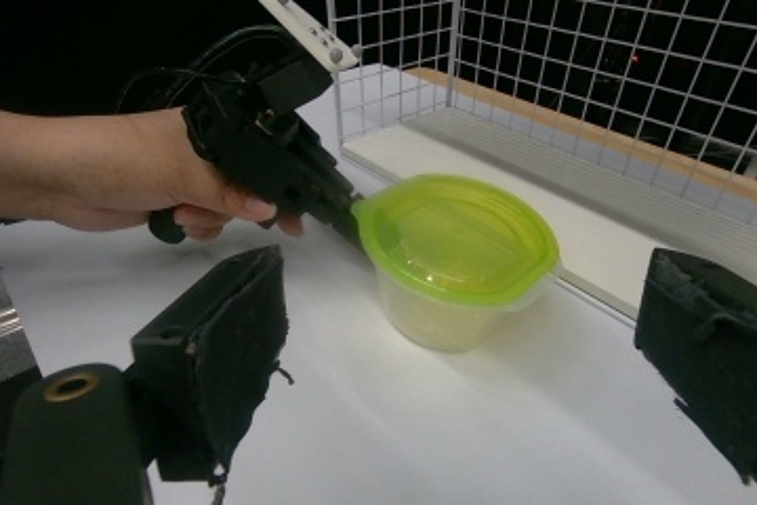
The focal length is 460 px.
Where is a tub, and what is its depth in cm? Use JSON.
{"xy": [455, 257], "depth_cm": 24.5}
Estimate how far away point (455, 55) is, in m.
0.491
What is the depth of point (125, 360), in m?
0.250
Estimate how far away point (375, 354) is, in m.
0.260
